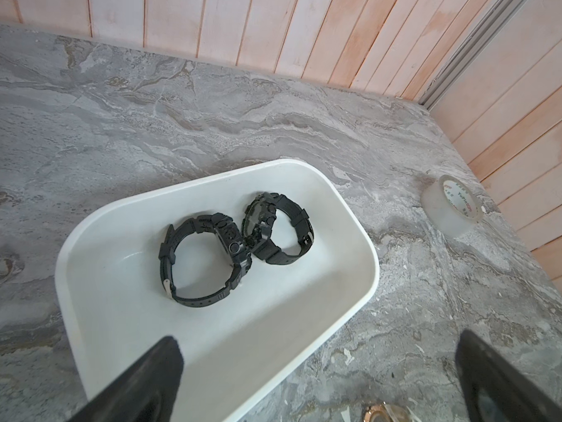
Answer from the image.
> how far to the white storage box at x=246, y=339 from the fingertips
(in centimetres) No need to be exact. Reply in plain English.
The white storage box at x=246, y=339 lies roughly 18 cm from the fingertips.
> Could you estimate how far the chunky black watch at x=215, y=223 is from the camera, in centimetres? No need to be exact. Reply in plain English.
The estimated depth of the chunky black watch at x=215, y=223 from the camera is 25 cm.
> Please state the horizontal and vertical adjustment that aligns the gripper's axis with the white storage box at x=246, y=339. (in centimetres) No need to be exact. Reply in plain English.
The sideways and vertical offset from the gripper's axis to the white storage box at x=246, y=339 is 6 cm left and 14 cm down.
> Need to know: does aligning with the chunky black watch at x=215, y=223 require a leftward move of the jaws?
Yes.
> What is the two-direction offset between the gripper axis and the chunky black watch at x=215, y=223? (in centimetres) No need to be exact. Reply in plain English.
The sideways and vertical offset from the gripper's axis to the chunky black watch at x=215, y=223 is 9 cm left and 5 cm down.
